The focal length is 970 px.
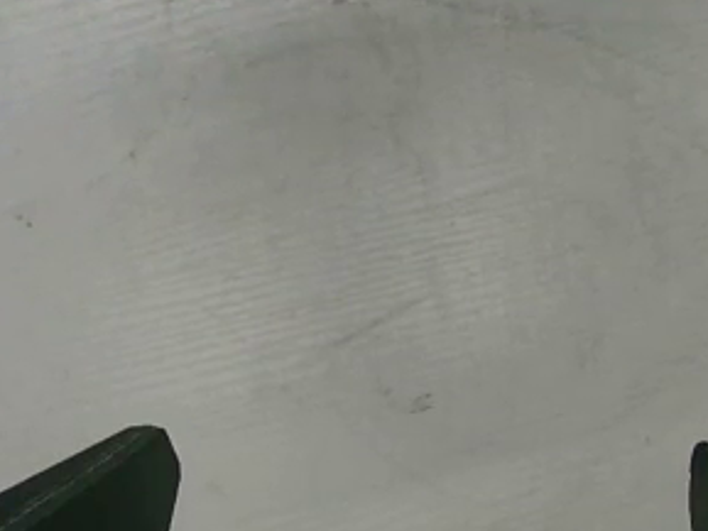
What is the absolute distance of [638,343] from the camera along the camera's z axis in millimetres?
322

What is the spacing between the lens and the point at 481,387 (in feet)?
1.060

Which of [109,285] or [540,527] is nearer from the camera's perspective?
[109,285]

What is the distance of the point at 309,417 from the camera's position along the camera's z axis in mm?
323

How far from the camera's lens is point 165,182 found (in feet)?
0.981

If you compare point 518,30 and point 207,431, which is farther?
point 207,431

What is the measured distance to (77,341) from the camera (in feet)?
1.021

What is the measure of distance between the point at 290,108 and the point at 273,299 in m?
0.060

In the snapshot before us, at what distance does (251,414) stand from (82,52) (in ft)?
0.400

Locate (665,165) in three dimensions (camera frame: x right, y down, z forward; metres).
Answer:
(0.100, -0.032, 0.305)

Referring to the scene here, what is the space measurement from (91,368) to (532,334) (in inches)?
5.62

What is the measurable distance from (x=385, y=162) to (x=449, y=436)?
97mm

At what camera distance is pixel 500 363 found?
321 mm

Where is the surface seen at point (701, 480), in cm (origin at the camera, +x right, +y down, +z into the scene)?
(5.2, 3.2, 13.8)

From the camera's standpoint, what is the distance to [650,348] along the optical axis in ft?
1.058

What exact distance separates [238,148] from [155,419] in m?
0.093

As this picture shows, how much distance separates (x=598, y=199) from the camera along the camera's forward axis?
30.7cm

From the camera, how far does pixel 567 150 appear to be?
30.2 centimetres

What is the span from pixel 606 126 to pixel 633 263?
47 millimetres

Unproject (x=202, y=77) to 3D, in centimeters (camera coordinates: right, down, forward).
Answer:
(-4.3, -5.4, 29.1)
